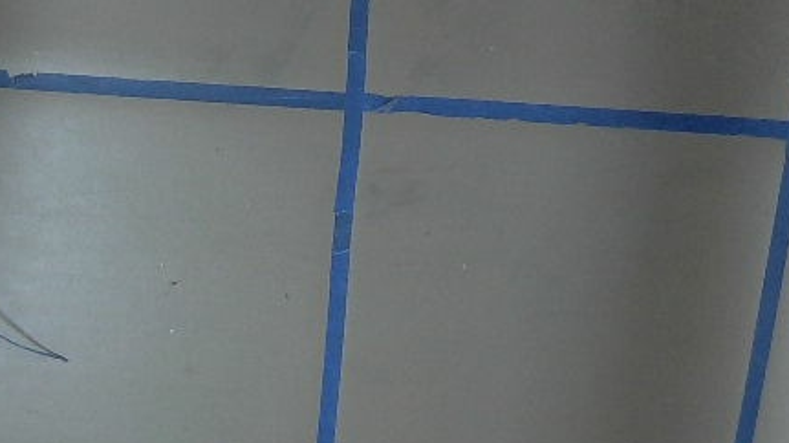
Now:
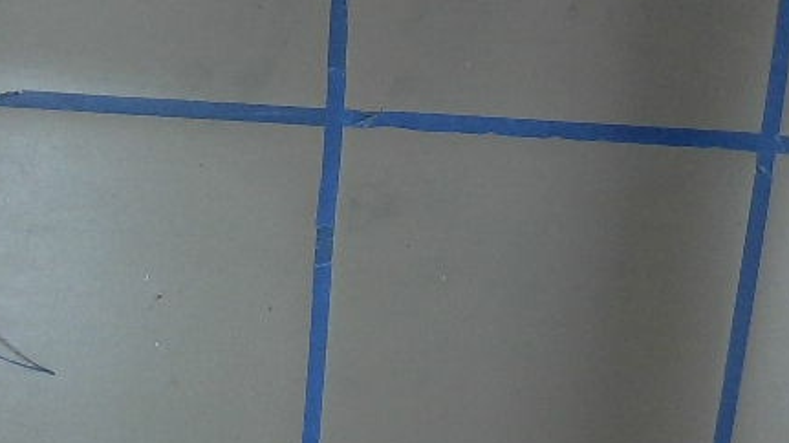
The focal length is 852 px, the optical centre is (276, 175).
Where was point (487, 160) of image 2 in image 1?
[510, 146]
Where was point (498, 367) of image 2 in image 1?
[519, 357]
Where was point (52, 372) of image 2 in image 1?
[65, 359]
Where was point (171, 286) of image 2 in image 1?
[186, 273]
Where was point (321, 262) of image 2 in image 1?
[339, 250]
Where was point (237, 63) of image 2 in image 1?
[255, 45]
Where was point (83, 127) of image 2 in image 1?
[98, 110]
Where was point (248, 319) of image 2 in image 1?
[264, 307]
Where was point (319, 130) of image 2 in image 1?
[339, 115]
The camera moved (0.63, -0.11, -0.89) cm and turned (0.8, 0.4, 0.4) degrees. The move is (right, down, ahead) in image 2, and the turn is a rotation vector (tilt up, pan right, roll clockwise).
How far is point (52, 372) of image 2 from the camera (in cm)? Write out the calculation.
Match in image 1: (65, 359)
Lens distortion: small
Corrected for the turn = (65, 359) rotated by (-0.8, -0.4, -0.4) degrees = (59, 373)
Parallax in x = 59 - 52 = 7 px, too small to triangulate
Estimated depth ≈ 50.3 cm
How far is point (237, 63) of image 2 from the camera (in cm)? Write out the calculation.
Match in image 1: (255, 45)
Lens distortion: small
Corrected for the turn = (255, 45) rotated by (-0.8, -0.4, -0.4) degrees = (248, 57)
Parallax in x = 248 - 237 = 11 px
Pixels from centre = 248 - 276 = -28 px
Depth = (focal length * move right - pixels from centre * move ahead) / parallax = (852 * 0.63 - (-28) * (-0.89)) / 11 = (536.76 - 24.92) / 11 = 511.84 / 11 = 46.5 cm
